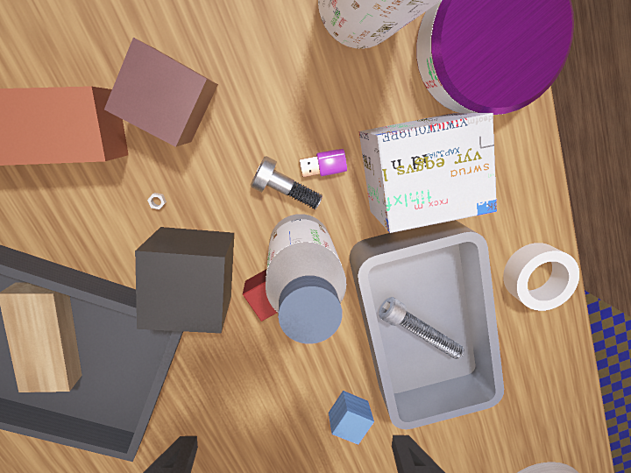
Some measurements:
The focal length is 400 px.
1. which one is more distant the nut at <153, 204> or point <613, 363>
Point <613, 363>
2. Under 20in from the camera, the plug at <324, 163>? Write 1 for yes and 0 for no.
1
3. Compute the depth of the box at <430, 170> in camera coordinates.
223mm
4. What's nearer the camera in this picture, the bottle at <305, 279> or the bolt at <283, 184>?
The bottle
